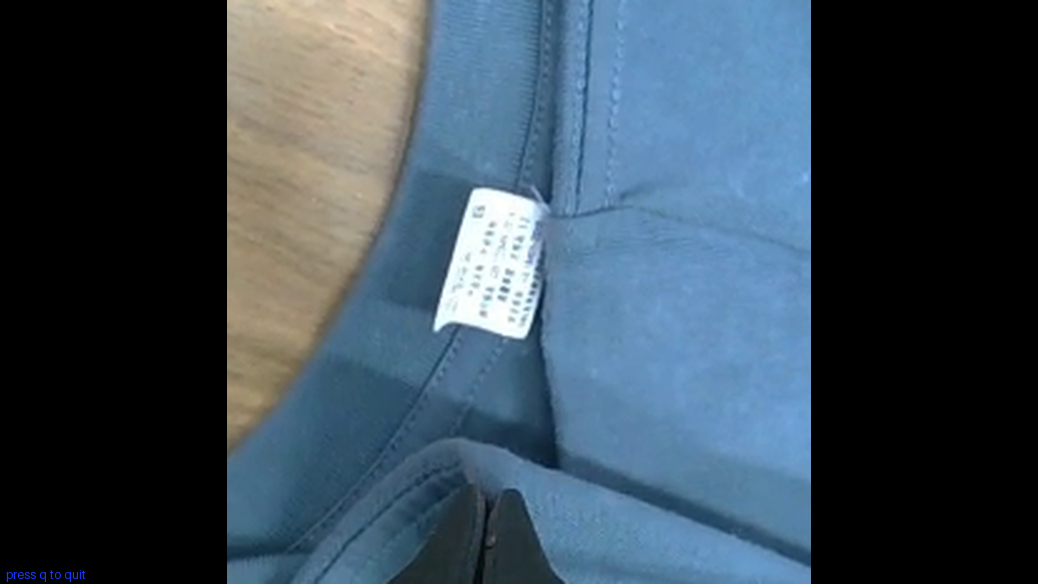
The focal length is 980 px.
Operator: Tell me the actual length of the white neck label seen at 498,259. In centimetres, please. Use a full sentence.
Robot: Physically, the white neck label seen at 498,259 is about 2.5 cm in length.
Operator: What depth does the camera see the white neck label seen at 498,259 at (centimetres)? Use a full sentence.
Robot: The range from the camera to the white neck label seen at 498,259 is 18.1 cm.
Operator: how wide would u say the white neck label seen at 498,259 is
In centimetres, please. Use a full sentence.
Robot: A grasp on the white neck label seen at 498,259 requires a jaw opening of about 1.7 cm.
